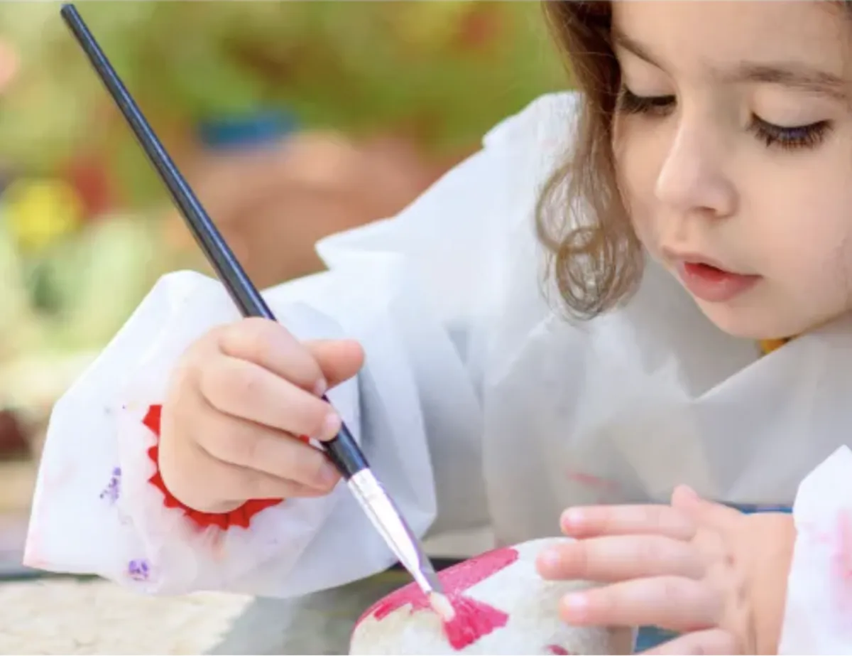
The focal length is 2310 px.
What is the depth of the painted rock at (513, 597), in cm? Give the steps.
Edges: (352, 632), (632, 632)
Physical size ≈ 7.0 cm
Size in the image = 632 − 352 = 280 px
Distance from the camera = focal length × physical size / size in the image = 2310 × 7.0 / 280 = 57.8 cm
